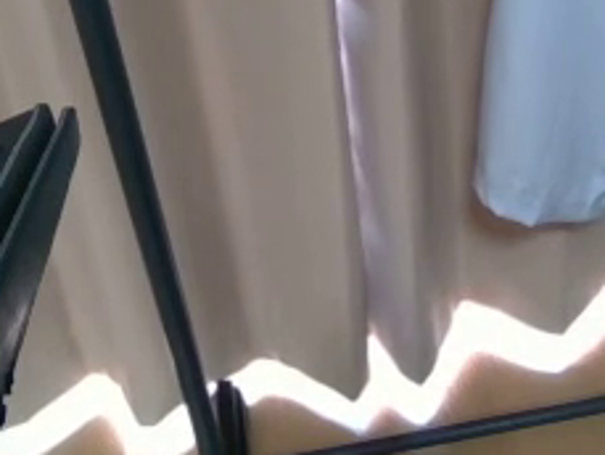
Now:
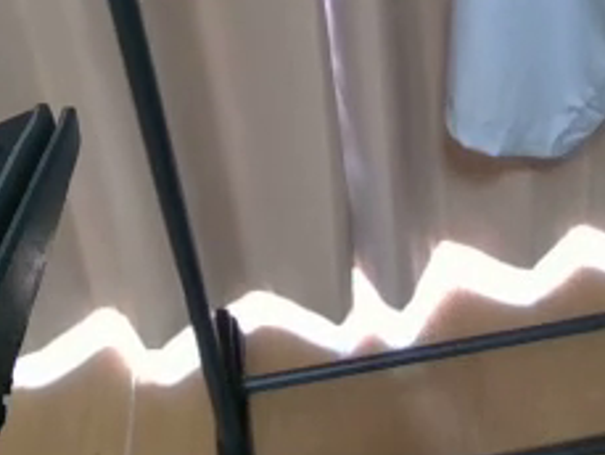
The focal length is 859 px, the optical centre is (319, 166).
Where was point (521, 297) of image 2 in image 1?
[551, 364]
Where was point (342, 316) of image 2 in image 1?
[356, 390]
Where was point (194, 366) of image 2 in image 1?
[189, 444]
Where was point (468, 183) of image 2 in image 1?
[495, 244]
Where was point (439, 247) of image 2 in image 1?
[461, 308]
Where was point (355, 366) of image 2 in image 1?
[372, 449]
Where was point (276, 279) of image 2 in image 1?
[282, 346]
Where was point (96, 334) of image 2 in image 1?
[86, 403]
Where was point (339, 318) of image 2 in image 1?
[353, 393]
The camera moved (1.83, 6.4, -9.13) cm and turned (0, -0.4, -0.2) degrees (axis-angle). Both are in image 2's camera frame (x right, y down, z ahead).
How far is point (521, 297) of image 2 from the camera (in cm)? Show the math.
Same point in image 1: (551, 364)
Lens distortion: small
With the camera's turn undone = (551, 364) rotated by (0, 0.4, 0.2) degrees = (557, 365)
Shift in y = 365 − 297 = 68 px
Pixels from centre = 365 − 166 = 199 px
Depth = (focal length × move down − pixels from centre × move ahead) ÷ shift = (859 × 6.4 − 199 × (-9.13)) ÷ 68 = (5497.6 − (-1816.87)) ÷ 68 = 7314.47 ÷ 68 = 107.6 cm
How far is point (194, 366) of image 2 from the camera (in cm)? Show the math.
Same point in image 1: (189, 444)
Lens distortion: small
With the camera's turn undone = (189, 444) rotated by (0, 0.4, 0.2) degrees = (194, 443)
Shift in y = 443 − 366 = 77 px
Pixels from centre = 443 − 166 = 277 px
Depth = (focal length × move down − pixels from centre × move ahead) ÷ shift = (859 × 6.4 − 277 × (-9.13)) ÷ 77 = (5497.6 − (-2529.01)) ÷ 77 = 8026.61 ÷ 77 = 104.2 cm
